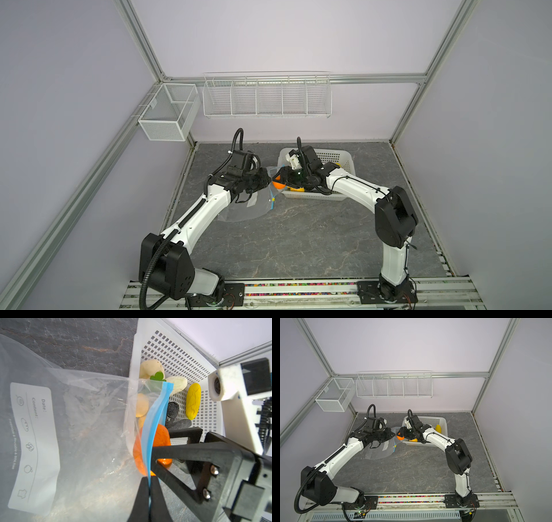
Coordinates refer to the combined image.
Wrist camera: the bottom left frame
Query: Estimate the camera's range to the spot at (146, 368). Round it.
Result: 26 centimetres
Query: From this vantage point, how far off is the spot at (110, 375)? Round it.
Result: 28 centimetres
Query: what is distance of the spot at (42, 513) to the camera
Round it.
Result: 21 centimetres
